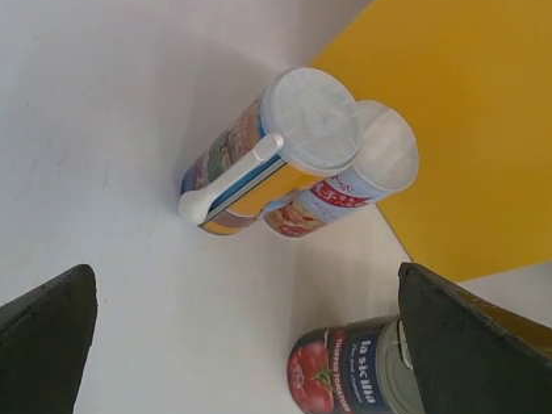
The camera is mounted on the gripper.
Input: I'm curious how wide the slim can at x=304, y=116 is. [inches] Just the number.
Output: 2
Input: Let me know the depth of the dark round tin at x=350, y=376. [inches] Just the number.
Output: 13
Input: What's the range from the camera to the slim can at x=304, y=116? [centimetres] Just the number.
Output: 28
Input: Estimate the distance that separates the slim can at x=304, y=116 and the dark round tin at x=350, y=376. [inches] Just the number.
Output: 7
